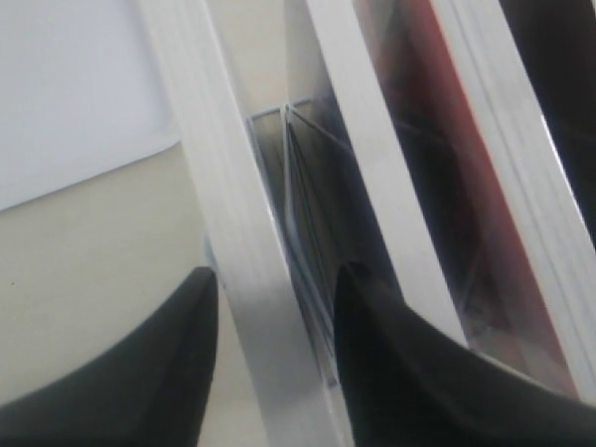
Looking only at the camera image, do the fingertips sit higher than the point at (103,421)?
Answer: Yes
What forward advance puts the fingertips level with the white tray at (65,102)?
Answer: Approx. 264 millimeters
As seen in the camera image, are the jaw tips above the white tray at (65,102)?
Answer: No
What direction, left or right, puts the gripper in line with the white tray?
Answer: Left
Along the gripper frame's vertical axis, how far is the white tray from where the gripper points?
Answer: 6 millimeters up
